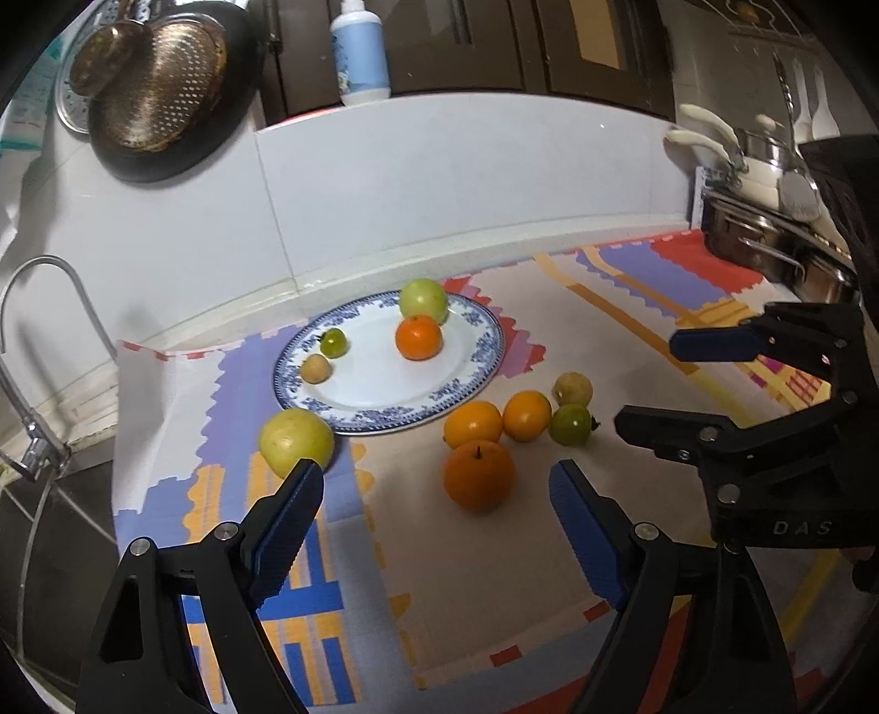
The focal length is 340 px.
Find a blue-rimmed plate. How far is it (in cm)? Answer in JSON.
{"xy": [373, 392], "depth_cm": 27.4}
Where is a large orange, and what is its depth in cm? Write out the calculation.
Location: (474, 420)
Edge pixels: (443, 427), (501, 419)
Size in pixels = sqrt((501 - 443)**2 + (427 - 419)**2) = 59 px
Real size ~ 3.7 cm
Distance = focal length * real size / size in pixels = 340 * 3.7 / 59 = 21.3 cm
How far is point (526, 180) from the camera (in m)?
0.38
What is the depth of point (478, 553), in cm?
16.2
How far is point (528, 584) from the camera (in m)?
0.14
